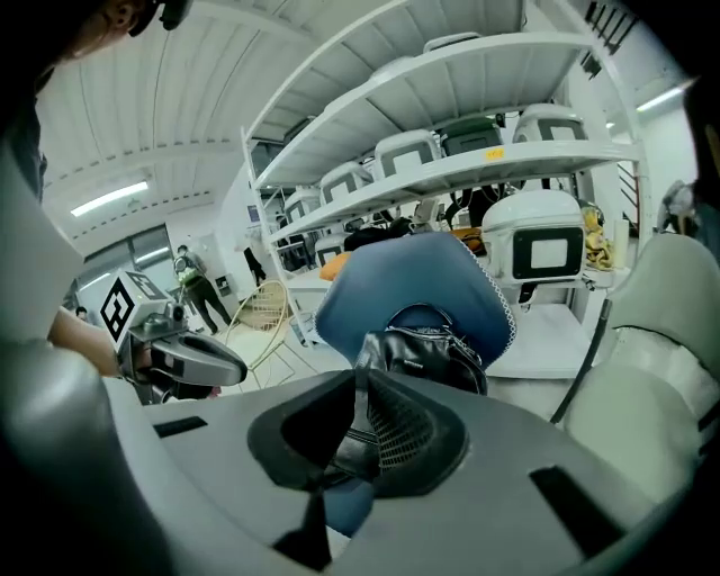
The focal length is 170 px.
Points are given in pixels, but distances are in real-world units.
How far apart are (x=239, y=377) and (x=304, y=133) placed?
1043 mm

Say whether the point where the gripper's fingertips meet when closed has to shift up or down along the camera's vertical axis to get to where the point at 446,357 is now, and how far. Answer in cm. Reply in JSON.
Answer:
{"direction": "down", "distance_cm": 9.2}

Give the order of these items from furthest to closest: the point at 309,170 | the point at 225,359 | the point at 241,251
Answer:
the point at 241,251, the point at 309,170, the point at 225,359

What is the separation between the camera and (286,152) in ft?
2.53

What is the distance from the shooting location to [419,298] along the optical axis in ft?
1.25

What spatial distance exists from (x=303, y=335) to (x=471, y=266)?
1458 millimetres

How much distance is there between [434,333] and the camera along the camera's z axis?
14.11 inches

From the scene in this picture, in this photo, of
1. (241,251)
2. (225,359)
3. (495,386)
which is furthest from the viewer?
(241,251)

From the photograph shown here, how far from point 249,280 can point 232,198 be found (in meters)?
2.27

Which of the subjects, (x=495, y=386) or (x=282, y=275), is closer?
(x=495, y=386)

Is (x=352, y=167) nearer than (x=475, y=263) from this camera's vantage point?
No

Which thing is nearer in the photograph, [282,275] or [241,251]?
[282,275]

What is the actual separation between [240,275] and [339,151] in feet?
12.85

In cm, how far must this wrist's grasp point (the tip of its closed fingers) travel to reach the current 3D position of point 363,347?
26.8

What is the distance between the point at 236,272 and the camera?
360.5 cm

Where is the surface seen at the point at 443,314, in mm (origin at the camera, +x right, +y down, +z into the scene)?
(183, 58, 351)

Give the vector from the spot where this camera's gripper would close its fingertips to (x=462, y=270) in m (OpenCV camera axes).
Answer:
(0.219, -0.089, 0.215)

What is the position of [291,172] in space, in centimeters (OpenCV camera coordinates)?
(-49.9, -83.6, 104.3)

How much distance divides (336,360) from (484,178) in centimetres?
160.9

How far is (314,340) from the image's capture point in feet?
4.77

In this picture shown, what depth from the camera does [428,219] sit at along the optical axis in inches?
88.01

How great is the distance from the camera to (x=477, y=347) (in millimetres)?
311

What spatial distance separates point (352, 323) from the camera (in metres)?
0.45

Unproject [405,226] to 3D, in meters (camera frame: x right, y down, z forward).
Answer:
(0.642, -0.883, 2.322)

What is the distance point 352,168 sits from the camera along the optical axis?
2.725 ft

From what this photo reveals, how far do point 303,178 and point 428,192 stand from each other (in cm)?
98.8

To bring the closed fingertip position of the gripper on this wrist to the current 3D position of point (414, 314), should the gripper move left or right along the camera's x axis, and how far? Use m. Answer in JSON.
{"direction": "right", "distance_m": 0.135}
